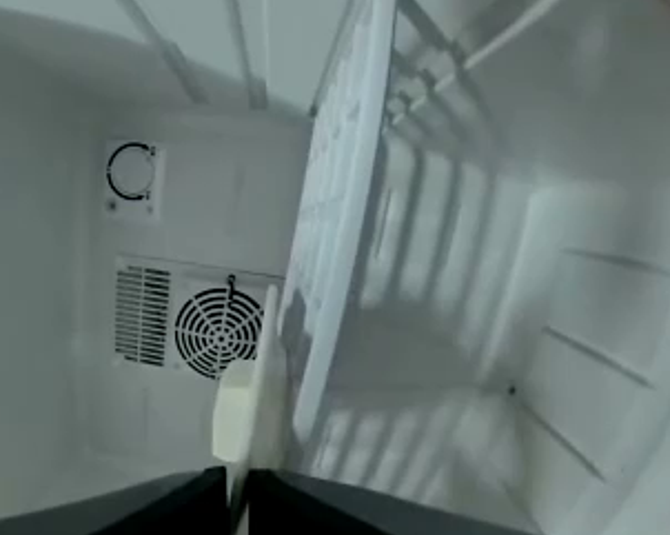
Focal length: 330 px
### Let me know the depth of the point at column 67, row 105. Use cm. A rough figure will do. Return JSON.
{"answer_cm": 19}

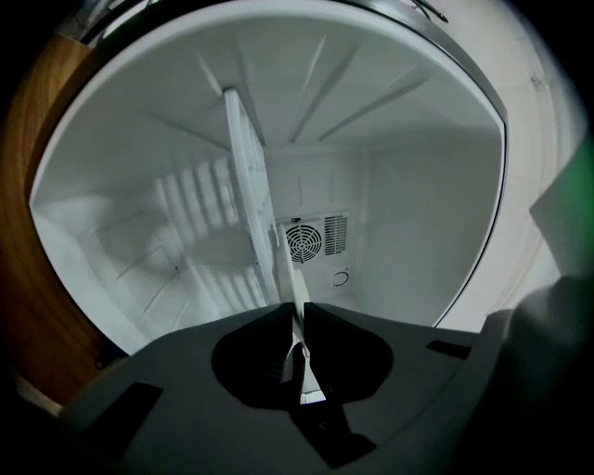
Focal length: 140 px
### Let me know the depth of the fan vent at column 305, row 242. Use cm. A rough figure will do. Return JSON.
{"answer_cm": 28}

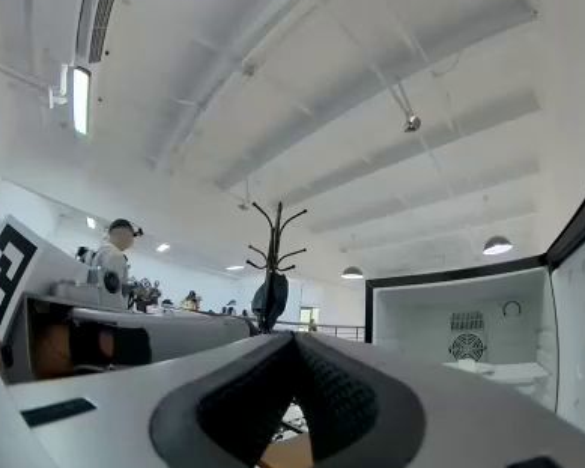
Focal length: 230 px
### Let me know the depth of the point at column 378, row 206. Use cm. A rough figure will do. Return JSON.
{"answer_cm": 544}

